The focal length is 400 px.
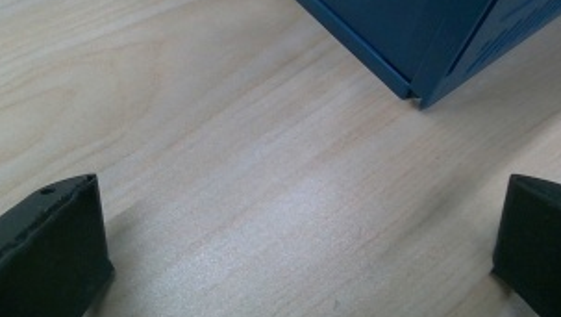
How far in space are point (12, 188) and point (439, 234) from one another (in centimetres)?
11.0

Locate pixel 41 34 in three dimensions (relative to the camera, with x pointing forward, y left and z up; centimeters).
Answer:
(12.6, 7.8, 4.0)

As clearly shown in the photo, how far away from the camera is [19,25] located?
0.416 ft

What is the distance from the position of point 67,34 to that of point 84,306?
0.302ft

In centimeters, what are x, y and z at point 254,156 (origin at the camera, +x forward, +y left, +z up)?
(10.8, 0.7, 0.0)

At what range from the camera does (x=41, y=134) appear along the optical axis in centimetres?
10.8

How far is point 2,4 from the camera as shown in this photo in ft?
0.430

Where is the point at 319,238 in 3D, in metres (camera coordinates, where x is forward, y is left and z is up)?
(0.099, -0.009, -0.020)

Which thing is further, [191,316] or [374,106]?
[374,106]

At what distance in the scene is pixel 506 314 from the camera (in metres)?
0.092

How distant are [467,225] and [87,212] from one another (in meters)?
0.088

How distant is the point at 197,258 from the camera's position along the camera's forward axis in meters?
0.095

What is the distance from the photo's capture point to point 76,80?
0.385 feet

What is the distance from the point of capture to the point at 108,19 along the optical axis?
0.425ft

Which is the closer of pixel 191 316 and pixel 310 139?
pixel 191 316

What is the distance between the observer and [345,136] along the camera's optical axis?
4.43 inches

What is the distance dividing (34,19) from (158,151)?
2.71 inches

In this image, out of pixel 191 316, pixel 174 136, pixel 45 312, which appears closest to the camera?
pixel 45 312

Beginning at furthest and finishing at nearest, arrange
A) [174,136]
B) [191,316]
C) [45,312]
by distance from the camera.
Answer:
[174,136] → [191,316] → [45,312]

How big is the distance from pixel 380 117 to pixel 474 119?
27mm

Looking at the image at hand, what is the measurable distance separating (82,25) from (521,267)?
13.8cm

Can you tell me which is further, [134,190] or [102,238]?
[134,190]

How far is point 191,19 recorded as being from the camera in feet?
0.430
